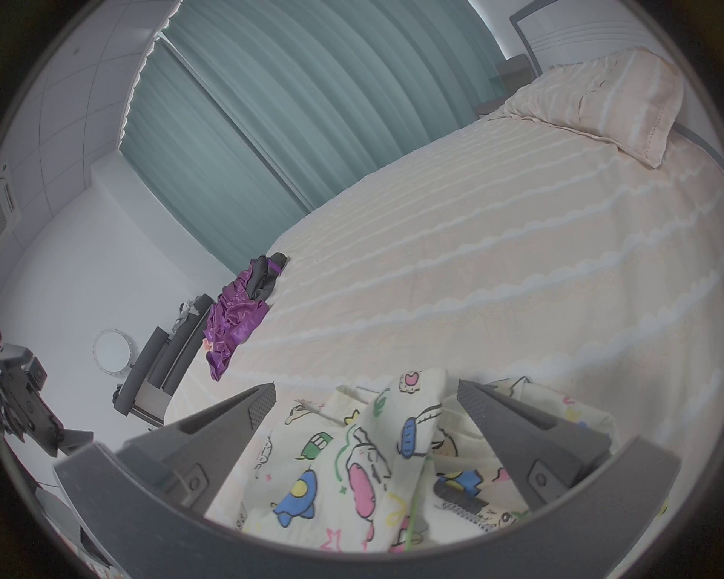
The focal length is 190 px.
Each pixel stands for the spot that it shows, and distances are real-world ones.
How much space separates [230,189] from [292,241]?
1.210 metres

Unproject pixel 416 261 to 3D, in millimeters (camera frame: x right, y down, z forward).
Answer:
(76, -40, 263)

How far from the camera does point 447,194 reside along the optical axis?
338 millimetres

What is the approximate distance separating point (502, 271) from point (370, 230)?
311mm

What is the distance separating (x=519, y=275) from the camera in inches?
6.08

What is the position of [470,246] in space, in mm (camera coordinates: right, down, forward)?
(134, -54, 218)

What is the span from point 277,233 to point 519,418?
1.995 metres

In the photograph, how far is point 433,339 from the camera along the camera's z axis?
172 mm

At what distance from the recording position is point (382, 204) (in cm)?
51.3

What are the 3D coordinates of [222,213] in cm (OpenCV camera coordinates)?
(-141.6, -77.6, 165.6)

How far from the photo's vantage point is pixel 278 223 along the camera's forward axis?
166.6 cm

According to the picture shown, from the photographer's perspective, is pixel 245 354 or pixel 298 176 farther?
pixel 298 176

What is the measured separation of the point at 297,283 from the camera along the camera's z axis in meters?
0.483

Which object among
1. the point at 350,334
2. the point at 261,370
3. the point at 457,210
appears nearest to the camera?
the point at 350,334

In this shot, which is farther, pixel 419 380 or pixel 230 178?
pixel 230 178

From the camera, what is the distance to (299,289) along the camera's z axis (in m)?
0.447

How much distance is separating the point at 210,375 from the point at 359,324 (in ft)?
1.788

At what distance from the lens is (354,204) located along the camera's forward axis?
2.296 feet

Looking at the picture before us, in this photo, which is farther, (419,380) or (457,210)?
(457,210)

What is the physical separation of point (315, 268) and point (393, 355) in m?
0.343

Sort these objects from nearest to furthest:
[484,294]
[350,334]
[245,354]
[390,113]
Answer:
[484,294], [350,334], [245,354], [390,113]

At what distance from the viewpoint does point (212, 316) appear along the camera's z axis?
0.609 m

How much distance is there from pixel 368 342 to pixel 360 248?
0.740ft
